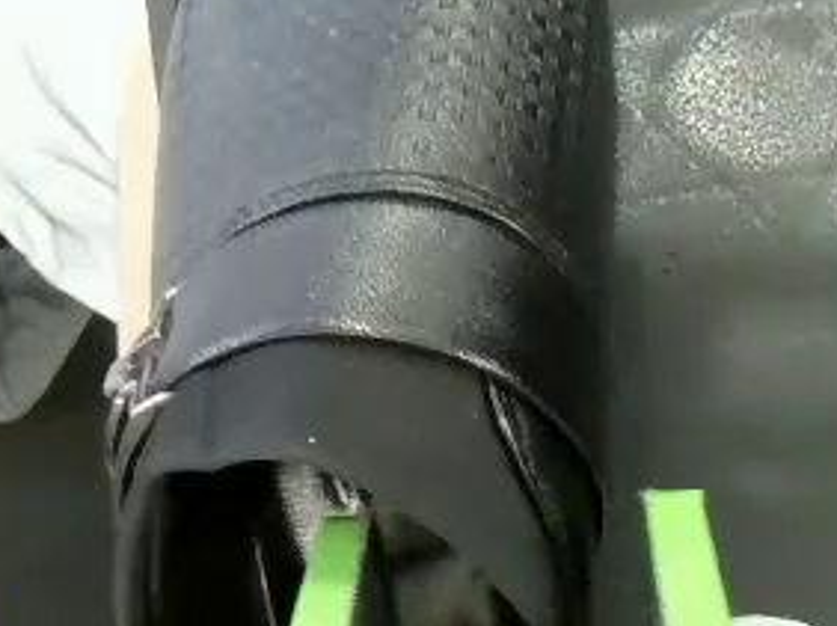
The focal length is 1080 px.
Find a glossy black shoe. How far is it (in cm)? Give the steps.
Location: (387, 111)
Endpoints: (157, 268), (602, 279)
Span in the image = sqrt((602 - 157)**2 + (279 - 268)**2) = 445 px
Actual span ~ 7.2 cm
Depth = focal length * actual span / span in the image = 1080 * 7.2 / 445 = 17.5 cm
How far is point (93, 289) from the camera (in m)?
0.893
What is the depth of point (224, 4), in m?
0.191
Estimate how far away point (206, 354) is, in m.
0.142
